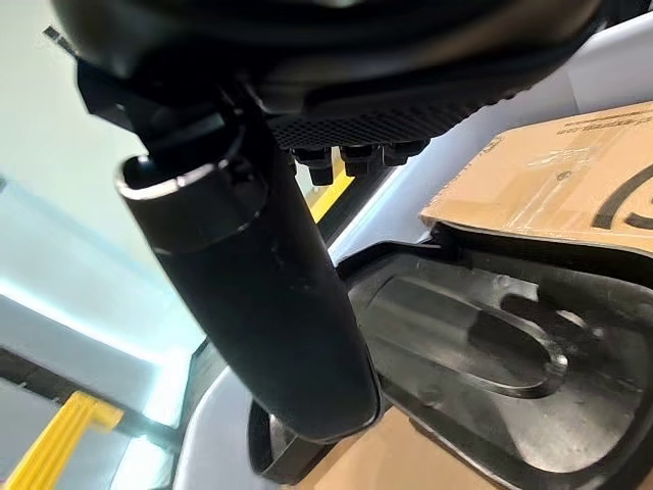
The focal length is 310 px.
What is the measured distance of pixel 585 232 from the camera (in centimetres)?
16.1

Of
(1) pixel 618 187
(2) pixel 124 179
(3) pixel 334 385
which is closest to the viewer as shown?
(2) pixel 124 179

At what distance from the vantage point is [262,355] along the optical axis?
0.214 feet

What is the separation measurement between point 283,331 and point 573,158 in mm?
240

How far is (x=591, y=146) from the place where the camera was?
20.4 centimetres

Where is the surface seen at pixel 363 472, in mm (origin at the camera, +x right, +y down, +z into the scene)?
(32, 178, 253)

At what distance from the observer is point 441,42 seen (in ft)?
0.146

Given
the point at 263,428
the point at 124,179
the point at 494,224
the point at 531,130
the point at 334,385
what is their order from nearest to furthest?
the point at 124,179
the point at 334,385
the point at 494,224
the point at 531,130
the point at 263,428

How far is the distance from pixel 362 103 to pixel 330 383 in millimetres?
60

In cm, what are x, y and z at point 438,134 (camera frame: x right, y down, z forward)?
(2.6, -2.7, 7.0)

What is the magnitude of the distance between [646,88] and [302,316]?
29.8cm

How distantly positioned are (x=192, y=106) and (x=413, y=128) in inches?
1.70

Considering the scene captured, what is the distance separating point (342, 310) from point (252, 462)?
31.9cm

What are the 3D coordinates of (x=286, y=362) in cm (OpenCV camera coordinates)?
(-0.8, 2.4, 6.7)

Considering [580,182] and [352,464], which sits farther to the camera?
[352,464]

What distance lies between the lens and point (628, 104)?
225mm

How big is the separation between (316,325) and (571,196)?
0.650 feet

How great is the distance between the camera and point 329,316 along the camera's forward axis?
6.6cm

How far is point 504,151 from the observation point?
0.277 m

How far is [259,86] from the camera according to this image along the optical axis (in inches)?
1.99

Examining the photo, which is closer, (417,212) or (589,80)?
(589,80)

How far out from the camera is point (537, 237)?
7.13 inches

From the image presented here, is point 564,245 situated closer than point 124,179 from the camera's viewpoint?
No
